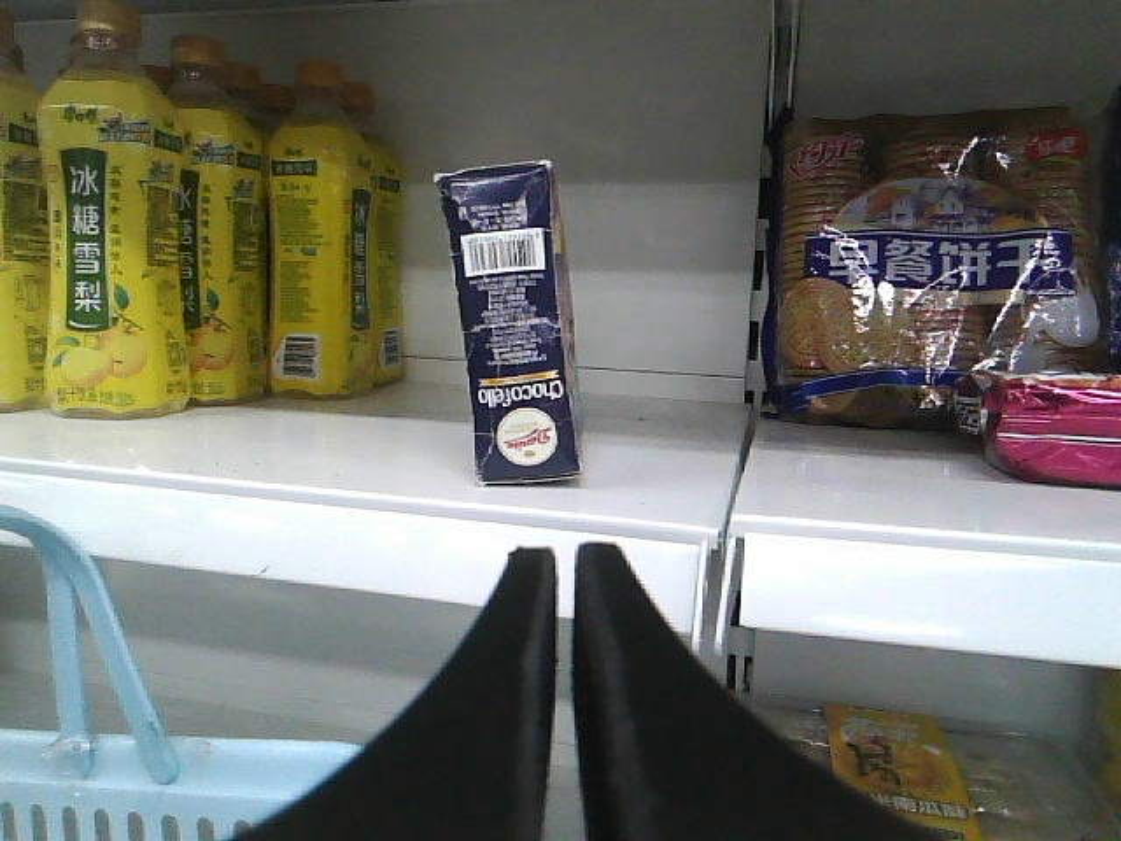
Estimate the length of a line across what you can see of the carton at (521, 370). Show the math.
Actual size: about 12.0 cm
Opposite edges: (493, 167), (537, 482)
Apparent size = sqrt((537 - 493)^2 + (482 - 167)^2) = 318 px
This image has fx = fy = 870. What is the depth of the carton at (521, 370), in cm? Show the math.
Distance from the camera = focal length * actual size / apparent size = 870 * 12.0 / 318 = 32.8 cm
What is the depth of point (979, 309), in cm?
47.9
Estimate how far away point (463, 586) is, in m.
0.300
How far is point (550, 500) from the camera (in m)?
0.320
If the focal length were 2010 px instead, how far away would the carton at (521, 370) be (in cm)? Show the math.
Distance from the camera = focal length * actual size / apparent size = 2010 * 12.0 / 318 = 75.8 cm
